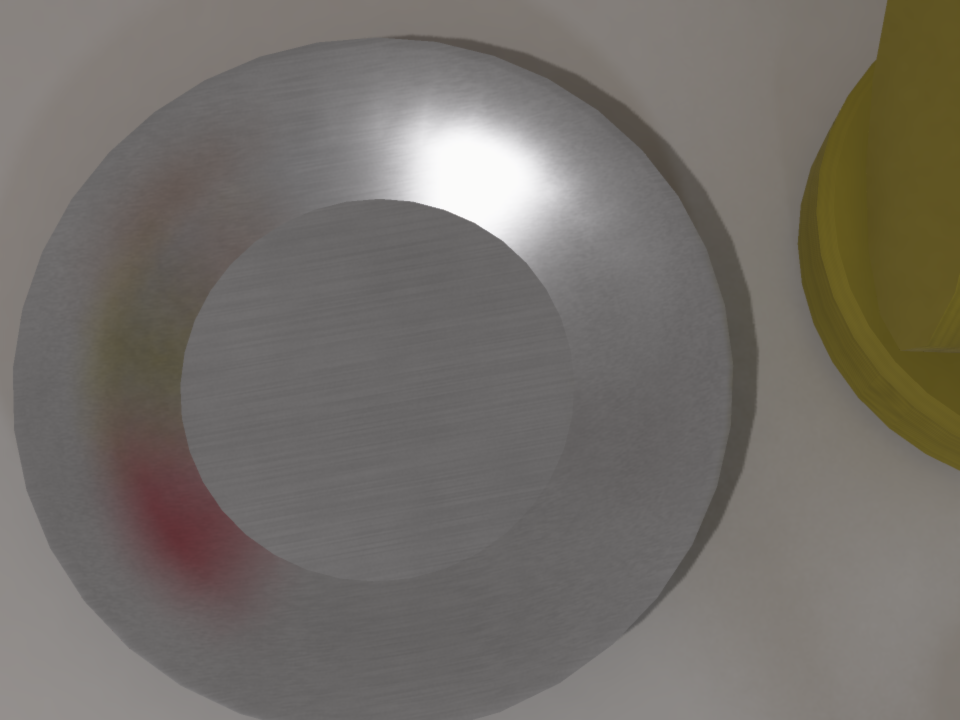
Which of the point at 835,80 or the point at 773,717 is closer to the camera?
the point at 773,717

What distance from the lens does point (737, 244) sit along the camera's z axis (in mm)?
486

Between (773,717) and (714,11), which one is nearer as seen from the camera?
(773,717)

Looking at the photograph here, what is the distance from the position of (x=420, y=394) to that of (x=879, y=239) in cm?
13.6

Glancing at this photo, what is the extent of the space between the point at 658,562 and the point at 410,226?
0.125 meters

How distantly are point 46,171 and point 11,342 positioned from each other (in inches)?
2.13

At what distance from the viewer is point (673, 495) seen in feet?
1.463

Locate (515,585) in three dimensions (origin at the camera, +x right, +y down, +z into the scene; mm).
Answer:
(10, 62, 450)

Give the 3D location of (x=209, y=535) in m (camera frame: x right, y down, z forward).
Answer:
(-0.076, 0.049, 0.455)

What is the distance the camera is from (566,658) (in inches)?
16.99

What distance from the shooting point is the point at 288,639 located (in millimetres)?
442

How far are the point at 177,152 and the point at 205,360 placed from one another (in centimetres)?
6.1

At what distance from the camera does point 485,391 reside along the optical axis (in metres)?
0.470

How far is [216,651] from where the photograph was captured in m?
0.436

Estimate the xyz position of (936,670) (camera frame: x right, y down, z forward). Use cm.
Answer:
(12.8, 8.7, 45.4)

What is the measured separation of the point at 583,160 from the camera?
473mm

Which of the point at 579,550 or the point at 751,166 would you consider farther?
the point at 751,166

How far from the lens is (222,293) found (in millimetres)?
477

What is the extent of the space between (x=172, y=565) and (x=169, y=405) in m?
0.048

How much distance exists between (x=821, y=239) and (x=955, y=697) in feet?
0.436

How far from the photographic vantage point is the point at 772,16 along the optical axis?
1.657 ft
